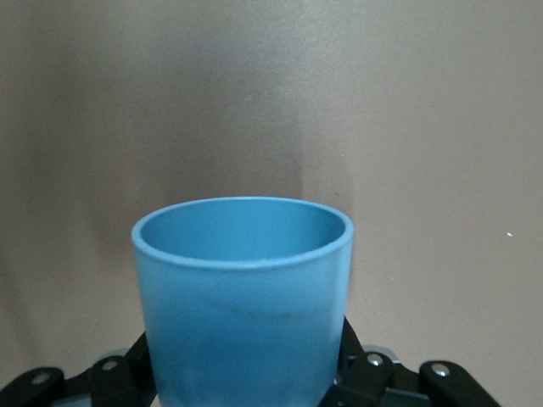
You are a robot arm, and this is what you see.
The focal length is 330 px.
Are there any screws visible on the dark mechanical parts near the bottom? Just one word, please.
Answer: Yes
How far back from the lens is the cup at column 242, row 288?
Answer: 8.5 cm
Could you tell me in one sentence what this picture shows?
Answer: A plain blue cup with an open top sits between black gripper parts in front of a smooth greyish-beige surface.
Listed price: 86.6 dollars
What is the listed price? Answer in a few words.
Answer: 86.6 dollars
Say the depth of pixel column 281, row 53.
Answer: 18.0 cm
